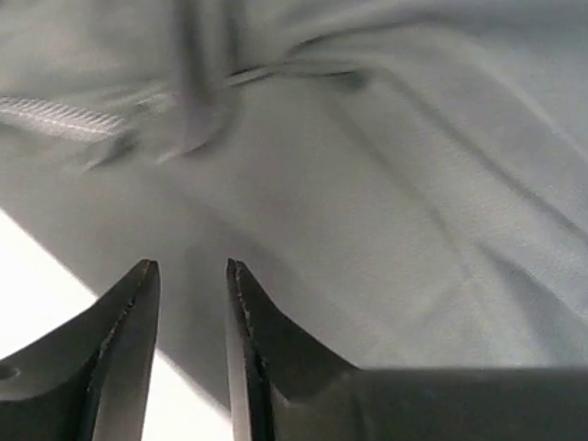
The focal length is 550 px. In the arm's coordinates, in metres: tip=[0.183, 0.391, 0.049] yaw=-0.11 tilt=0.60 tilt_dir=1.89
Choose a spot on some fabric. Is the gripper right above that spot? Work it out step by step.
Fabric: pixel (432, 40)
Where the gripper would land: (226, 226)
Gap right in the image: about 0.056 m
Gap up in the image: about 0.059 m
Image right, in the arm's axes = (cos(yaw), sin(yaw)) = (cos(-0.11), sin(-0.11)) = (0.994, -0.110)
Image up, in the arm's axes = (-sin(yaw), cos(yaw)) = (0.110, 0.994)
Move = gap right * image right + gap up * image up = 0.056 * (0.994, -0.110) + 0.059 * (0.110, 0.994) = (0.062, 0.052) m
New position = tip + move = (0.183, 0.391) + (0.062, 0.052) = (0.245, 0.443) m
Length of the move = sqrt(0.062^2 + 0.052^2) = 0.081 m
Lined up (within 0.02 m)? 0.081 >= 0.02, so no
